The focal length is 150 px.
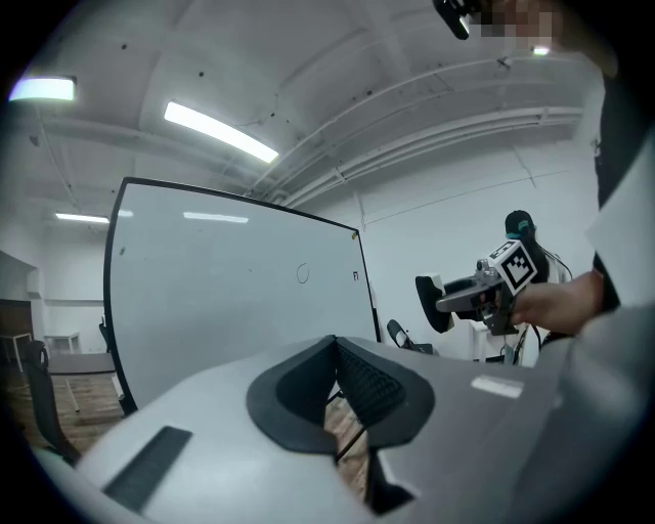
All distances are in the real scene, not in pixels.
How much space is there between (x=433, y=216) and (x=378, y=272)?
1.060 m

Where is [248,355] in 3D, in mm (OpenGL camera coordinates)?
(-252, -297, -405)

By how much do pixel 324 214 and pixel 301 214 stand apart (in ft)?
7.016

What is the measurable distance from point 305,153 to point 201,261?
8.518ft

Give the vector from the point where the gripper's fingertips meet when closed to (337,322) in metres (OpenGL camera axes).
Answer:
(0.032, -0.258, -0.626)

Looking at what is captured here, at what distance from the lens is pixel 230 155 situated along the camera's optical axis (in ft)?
6.322

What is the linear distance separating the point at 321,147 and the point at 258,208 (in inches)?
81.72

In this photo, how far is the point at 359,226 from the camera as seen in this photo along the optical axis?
2.347m

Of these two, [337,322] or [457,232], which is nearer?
[337,322]

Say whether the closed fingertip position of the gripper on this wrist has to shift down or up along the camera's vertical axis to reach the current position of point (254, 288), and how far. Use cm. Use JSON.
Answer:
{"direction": "down", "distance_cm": 3.9}

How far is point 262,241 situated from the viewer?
0.540m

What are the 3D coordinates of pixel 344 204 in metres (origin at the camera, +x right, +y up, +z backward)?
(0.260, 0.962, -2.534)

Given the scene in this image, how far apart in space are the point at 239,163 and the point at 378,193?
2302 mm

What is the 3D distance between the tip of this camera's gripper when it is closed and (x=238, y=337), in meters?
0.444

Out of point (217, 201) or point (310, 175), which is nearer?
point (217, 201)

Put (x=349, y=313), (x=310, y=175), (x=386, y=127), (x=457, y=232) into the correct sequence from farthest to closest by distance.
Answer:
(x=310, y=175), (x=386, y=127), (x=457, y=232), (x=349, y=313)

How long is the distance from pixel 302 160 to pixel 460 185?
239.3 centimetres

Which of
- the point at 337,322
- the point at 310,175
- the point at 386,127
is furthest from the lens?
the point at 310,175

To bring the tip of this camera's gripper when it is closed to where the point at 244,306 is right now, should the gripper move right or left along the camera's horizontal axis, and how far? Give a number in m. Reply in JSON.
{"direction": "left", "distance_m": 0.275}

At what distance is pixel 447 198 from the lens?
1.628 m

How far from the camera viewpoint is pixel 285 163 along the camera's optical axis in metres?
2.380

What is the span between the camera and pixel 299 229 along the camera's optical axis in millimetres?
689

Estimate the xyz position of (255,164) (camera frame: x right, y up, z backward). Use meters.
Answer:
(-1.255, 1.642, -2.236)

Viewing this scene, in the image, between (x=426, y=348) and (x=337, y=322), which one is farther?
(x=426, y=348)

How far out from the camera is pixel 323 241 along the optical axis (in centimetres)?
80.3

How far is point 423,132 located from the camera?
1.275 m

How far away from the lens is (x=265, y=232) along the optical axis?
0.557 meters
